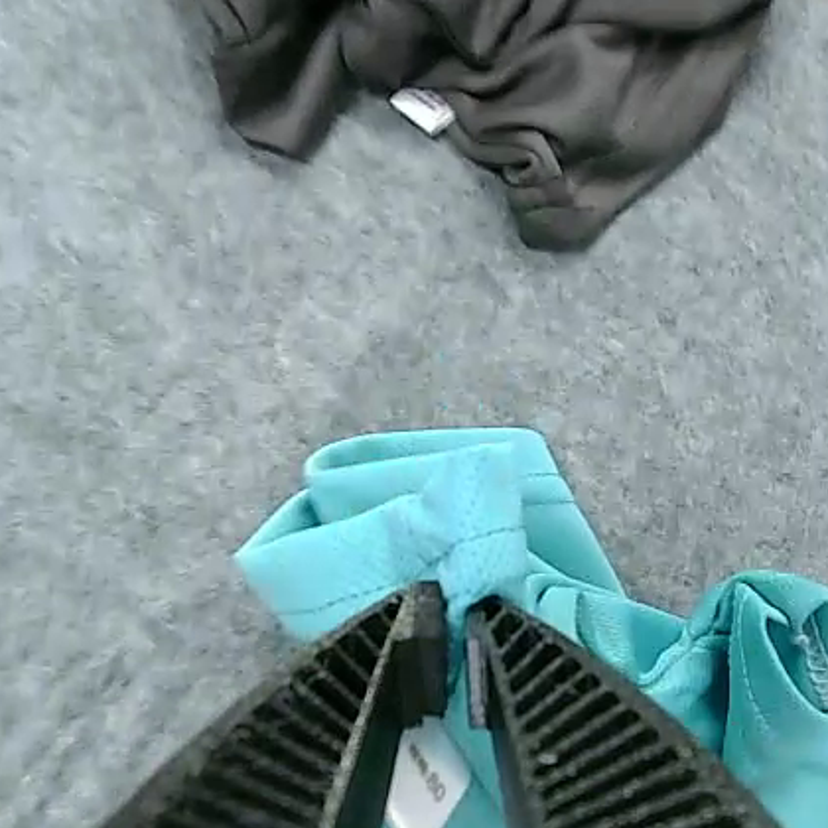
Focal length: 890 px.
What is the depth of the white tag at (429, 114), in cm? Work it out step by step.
Actual span ≈ 1.8 cm
Edge pixels: (404, 89), (445, 129)
Span in the image = √((445 - 404)² + (129 - 89)²) = 57 px
Distance = focal length · actual span / span in the image = 890 · 1.8 / 57 = 28.1 cm
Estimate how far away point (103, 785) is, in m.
0.18
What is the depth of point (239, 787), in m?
0.09
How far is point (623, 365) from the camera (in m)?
0.26
